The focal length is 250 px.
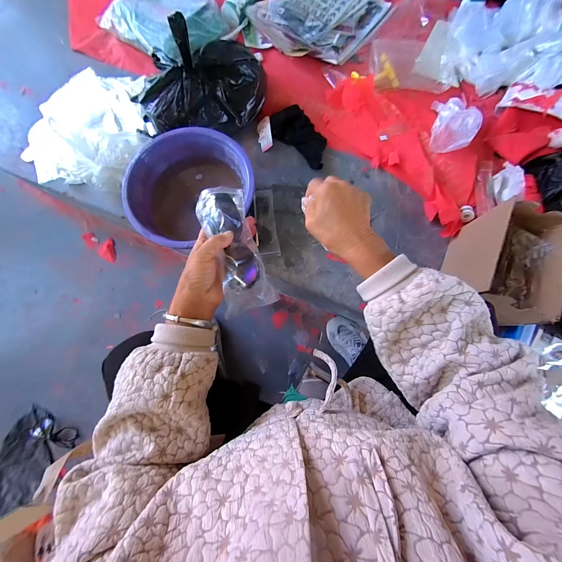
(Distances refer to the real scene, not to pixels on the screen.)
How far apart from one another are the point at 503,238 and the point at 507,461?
0.391m

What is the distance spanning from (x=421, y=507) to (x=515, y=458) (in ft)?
0.277

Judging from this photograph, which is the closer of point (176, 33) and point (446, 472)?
point (446, 472)

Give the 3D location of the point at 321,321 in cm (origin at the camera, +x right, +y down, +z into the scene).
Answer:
(12.6, 12.6, 76.4)

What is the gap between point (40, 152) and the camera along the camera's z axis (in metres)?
0.724

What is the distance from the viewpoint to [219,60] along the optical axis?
58.8 centimetres

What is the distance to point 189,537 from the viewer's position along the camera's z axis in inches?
6.93

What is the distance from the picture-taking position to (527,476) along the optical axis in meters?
0.165

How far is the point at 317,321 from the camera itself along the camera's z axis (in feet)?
2.507

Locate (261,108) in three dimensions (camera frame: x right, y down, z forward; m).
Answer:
(-0.056, -0.500, 0.714)

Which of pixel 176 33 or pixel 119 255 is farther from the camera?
pixel 119 255

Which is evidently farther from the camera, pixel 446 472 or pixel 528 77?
pixel 528 77

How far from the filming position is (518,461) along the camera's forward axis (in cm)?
17.3

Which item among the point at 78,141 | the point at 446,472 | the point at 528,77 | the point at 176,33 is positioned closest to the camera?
the point at 446,472

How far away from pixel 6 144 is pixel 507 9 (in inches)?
58.53

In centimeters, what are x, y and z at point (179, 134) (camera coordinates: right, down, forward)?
(-24.7, -35.6, 59.9)

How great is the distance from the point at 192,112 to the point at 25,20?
2.935 feet

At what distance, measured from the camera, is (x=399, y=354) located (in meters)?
0.277

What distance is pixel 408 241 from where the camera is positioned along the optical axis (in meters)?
0.618

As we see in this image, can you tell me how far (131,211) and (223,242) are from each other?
1.231 ft

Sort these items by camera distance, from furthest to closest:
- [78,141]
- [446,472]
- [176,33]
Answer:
1. [78,141]
2. [176,33]
3. [446,472]

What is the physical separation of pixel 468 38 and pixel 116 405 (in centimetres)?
116.9

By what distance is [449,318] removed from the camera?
0.252 meters
